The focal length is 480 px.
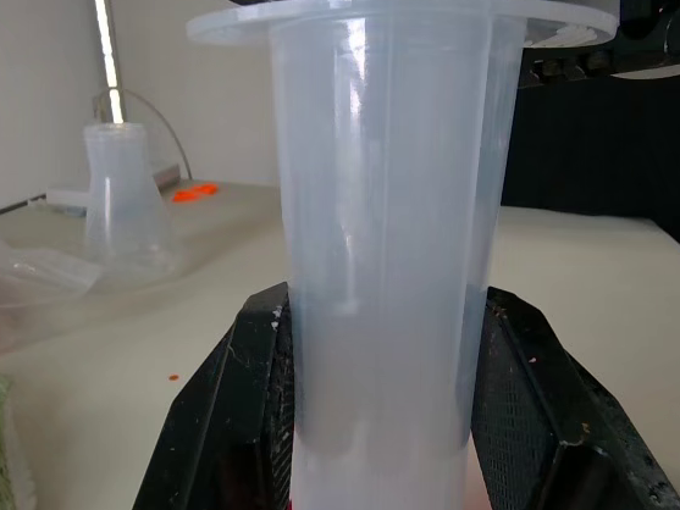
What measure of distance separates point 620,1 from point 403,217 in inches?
1.93

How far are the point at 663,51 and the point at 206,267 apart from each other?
1.348 feet

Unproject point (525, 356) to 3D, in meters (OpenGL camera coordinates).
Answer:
(0.027, -0.015, -0.070)

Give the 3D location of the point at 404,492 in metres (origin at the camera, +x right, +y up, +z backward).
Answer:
(0.012, -0.044, -0.088)

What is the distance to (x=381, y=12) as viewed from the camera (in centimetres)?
6.2

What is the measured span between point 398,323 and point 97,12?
1109mm

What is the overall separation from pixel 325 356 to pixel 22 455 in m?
0.22

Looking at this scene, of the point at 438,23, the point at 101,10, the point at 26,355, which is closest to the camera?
the point at 438,23

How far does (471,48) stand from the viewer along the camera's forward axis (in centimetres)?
6.4

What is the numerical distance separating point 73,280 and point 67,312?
3.5 cm

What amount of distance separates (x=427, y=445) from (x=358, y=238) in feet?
0.13

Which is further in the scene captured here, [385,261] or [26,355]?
[26,355]

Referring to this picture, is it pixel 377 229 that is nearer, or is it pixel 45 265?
pixel 377 229

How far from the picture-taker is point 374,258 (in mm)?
73

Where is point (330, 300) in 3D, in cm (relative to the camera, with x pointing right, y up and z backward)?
(-0.2, -0.7, -7.7)

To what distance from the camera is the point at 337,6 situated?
2.44 inches

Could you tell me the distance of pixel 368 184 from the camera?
70mm

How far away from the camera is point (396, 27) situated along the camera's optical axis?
6.2cm

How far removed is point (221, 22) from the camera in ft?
0.22

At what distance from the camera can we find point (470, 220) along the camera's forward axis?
7.3 centimetres

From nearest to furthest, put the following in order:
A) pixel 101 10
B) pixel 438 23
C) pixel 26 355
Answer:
1. pixel 438 23
2. pixel 26 355
3. pixel 101 10

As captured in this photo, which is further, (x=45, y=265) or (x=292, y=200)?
(x=45, y=265)

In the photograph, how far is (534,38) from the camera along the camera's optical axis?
0.07 metres
